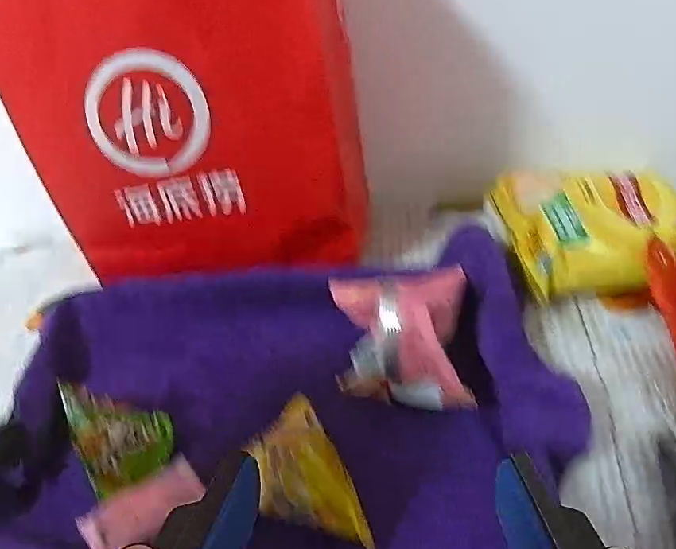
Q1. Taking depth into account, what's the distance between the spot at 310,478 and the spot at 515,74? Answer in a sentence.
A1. The spot at 310,478 and the spot at 515,74 sit about 0.334 meters from each other.

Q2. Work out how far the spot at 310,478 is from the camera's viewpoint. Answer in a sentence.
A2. The estimated depth of the spot at 310,478 from the camera is 0.196 meters.

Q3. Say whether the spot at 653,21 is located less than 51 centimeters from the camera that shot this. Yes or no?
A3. Yes

